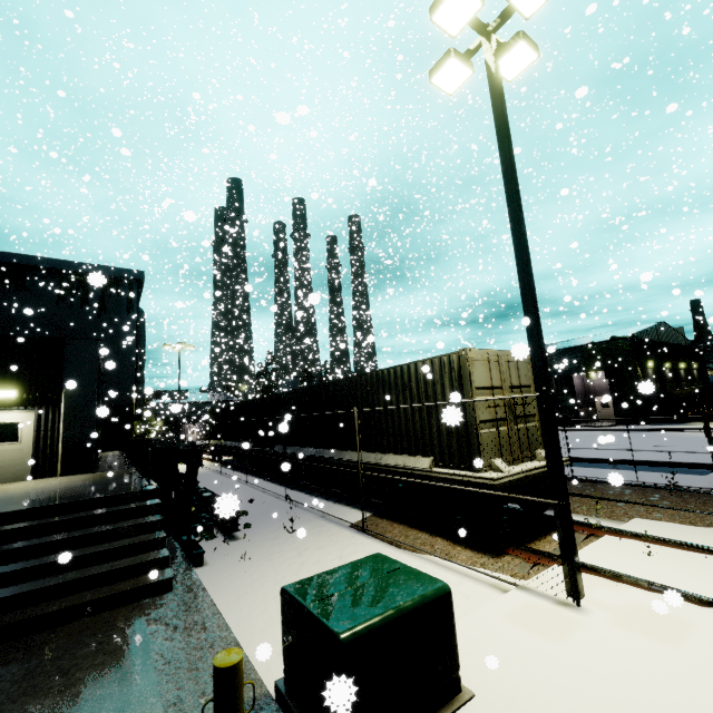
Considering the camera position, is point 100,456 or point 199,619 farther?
point 100,456

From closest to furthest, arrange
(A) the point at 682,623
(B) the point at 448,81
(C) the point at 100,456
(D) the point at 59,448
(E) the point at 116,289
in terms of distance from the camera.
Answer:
(A) the point at 682,623 < (B) the point at 448,81 < (D) the point at 59,448 < (C) the point at 100,456 < (E) the point at 116,289

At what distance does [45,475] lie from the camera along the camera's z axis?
1251 centimetres

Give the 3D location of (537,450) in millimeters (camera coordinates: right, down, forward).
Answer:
(4269, 2220, 8406)

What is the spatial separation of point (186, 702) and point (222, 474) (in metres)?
19.4

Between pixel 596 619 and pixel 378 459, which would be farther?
pixel 378 459

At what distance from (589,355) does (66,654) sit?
1586 inches

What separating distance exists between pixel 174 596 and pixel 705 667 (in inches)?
291

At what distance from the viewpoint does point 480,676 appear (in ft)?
12.5

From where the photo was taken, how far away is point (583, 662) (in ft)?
12.8

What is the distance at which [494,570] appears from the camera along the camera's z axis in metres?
6.52

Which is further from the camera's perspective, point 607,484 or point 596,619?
point 607,484

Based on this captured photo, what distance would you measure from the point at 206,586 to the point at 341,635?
5053 millimetres

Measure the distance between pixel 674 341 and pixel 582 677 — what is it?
50108 millimetres

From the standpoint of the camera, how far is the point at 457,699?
349cm

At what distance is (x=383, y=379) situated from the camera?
10.2 metres

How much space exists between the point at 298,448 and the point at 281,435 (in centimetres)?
214

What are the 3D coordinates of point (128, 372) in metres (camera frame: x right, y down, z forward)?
(-17.80, 1.26, 27.86)

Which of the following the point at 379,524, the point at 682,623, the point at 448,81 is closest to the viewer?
the point at 682,623

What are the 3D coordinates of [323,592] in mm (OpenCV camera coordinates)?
(-346, 2481, 3754)

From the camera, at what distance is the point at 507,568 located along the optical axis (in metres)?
6.51

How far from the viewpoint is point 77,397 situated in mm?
13211

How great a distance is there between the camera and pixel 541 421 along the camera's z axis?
5.60 meters
